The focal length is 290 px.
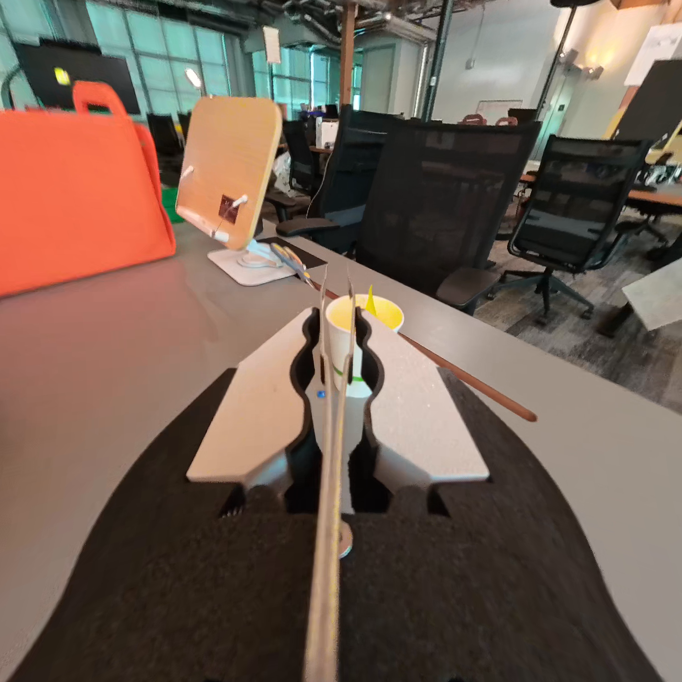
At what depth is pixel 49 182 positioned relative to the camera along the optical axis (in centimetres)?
48.1

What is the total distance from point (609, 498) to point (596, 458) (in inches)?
1.88

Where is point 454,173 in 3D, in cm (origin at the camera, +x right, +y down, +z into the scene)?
(32.7, -48.5, 82.7)

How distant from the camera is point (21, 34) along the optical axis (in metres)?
4.88

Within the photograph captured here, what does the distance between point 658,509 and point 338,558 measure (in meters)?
0.41

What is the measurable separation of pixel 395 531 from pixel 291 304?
52.1cm

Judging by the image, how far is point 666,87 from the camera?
1677mm

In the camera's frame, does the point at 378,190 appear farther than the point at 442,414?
Yes

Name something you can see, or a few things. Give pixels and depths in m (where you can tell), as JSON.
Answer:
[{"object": "orange bag", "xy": [74, 191], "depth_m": 0.510}, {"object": "white stand", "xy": [228, 173], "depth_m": 0.517}, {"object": "blue bead", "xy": [321, 394]}, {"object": "tweezers", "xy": [328, 498], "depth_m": 0.054}, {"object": "cup", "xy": [341, 344], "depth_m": 0.299}]

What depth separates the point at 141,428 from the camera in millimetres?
316

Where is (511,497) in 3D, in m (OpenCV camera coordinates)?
(0.035, 0.032, 0.059)

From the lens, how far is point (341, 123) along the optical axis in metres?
1.03

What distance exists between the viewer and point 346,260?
75.1 centimetres

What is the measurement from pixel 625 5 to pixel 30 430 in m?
8.57

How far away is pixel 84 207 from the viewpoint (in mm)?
530

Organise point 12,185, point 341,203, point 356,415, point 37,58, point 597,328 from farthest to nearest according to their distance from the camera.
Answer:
1. point 37,58
2. point 597,328
3. point 341,203
4. point 12,185
5. point 356,415

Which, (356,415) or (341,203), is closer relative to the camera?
(356,415)

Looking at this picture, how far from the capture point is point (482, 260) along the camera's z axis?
822 millimetres
